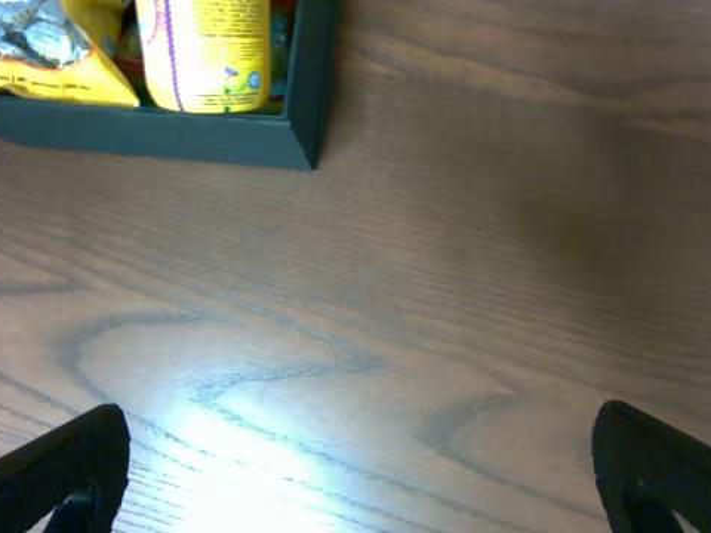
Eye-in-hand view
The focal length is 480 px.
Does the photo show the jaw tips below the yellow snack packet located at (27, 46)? yep
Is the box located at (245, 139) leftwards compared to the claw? yep
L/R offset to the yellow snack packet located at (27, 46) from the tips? left by 16.6 cm
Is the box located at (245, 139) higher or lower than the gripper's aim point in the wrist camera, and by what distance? up by 2.6 cm
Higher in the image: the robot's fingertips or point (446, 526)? the robot's fingertips
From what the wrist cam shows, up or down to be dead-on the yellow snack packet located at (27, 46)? up
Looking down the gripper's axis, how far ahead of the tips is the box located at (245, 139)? 18.6 cm
